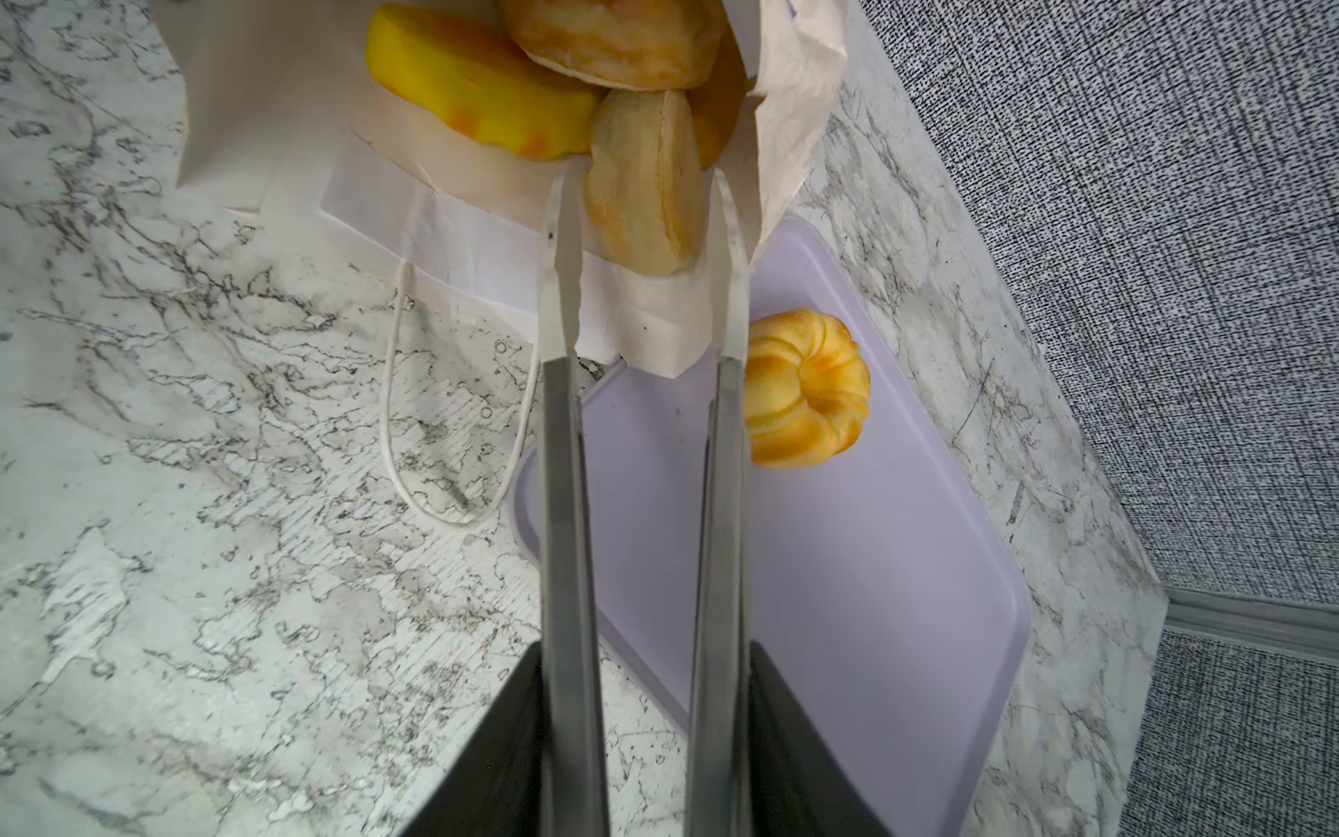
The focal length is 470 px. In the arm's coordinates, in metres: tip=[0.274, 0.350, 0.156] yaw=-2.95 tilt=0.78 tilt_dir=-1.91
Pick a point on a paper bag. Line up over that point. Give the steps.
Paper bag: at (508, 239)
Where the gripper would land: (644, 670)
Error right in the image ≈ -0.009 m
Error up in the image ≈ 0.152 m
Image right, in the arm's axes = (cos(yaw), sin(yaw)) = (cos(-2.95), sin(-2.95)) = (-0.982, -0.190)
Image up, in the arm's axes = (-sin(yaw), cos(yaw)) = (0.190, -0.982)
Move = error right × image right + error up × image up = -0.009 × (-0.982, -0.190) + 0.152 × (0.190, -0.982) = (0.038, -0.148) m
Goal = tip + move = (0.274, 0.350) + (0.038, -0.148) = (0.312, 0.202) m
Length of the move = √(0.038² + (-0.148)²) = 0.153 m
Lined up to begin with (within 0.02 m)? 0.153 ≥ 0.02, so no
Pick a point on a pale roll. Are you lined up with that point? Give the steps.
Pale roll: at (642, 145)
Where the gripper would land: (644, 670)
Error right in the image ≈ 0.032 m
Error up in the image ≈ 0.169 m
Image right, in the arm's axes = (cos(yaw), sin(yaw)) = (cos(-2.95), sin(-2.95)) = (-0.982, -0.190)
Image up, in the arm's axes = (-sin(yaw), cos(yaw)) = (0.190, -0.982)
Move = error right × image right + error up × image up = 0.032 × (-0.982, -0.190) + 0.169 × (0.190, -0.982) = (0.001, -0.172) m
Goal = tip + move = (0.274, 0.350) + (0.001, -0.172) = (0.275, 0.178) m
Length of the move = √(0.001² + (-0.172)²) = 0.172 m
Lined up (within 0.02 m)? 0.172 ≥ 0.02, so no
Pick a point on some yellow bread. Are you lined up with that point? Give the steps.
Yellow bread: at (478, 95)
Where the gripper would land: (644, 670)
Error right in the image ≈ -0.031 m
Error up in the image ≈ 0.187 m
Image right, in the arm's axes = (cos(yaw), sin(yaw)) = (cos(-2.95), sin(-2.95)) = (-0.982, -0.190)
Image up, in the arm's axes = (-sin(yaw), cos(yaw)) = (0.190, -0.982)
Move = error right × image right + error up × image up = -0.031 × (-0.982, -0.190) + 0.187 × (0.190, -0.982) = (0.066, -0.178) m
Goal = tip + move = (0.274, 0.350) + (0.066, -0.178) = (0.340, 0.172) m
Length of the move = √(0.066² + (-0.178)²) = 0.190 m
Lined up (within 0.02 m)? 0.190 ≥ 0.02, so no
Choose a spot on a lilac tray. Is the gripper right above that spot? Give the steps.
Lilac tray: at (834, 579)
Where the gripper would land: (644, 670)
Error right in the image ≈ 0.208 m
Error up in the image ≈ -0.018 m (measured in the arm's xy plane; from this camera angle, the point appears above the landing spot)
Image right, in the arm's axes = (cos(yaw), sin(yaw)) = (cos(-2.95), sin(-2.95)) = (-0.982, -0.190)
Image up, in the arm's axes = (-sin(yaw), cos(yaw)) = (0.190, -0.982)
Move = error right × image right + error up × image up = 0.208 × (-0.982, -0.190) + (-0.018) × (0.190, -0.982) = (-0.208, -0.022) m
Goal = tip + move = (0.274, 0.350) + (-0.208, -0.022) = (0.066, 0.328) m
Length of the move = √((-0.208)² + (-0.022)²) = 0.209 m
Lined up (within 0.02 m)? 0.209 ≥ 0.02, so no
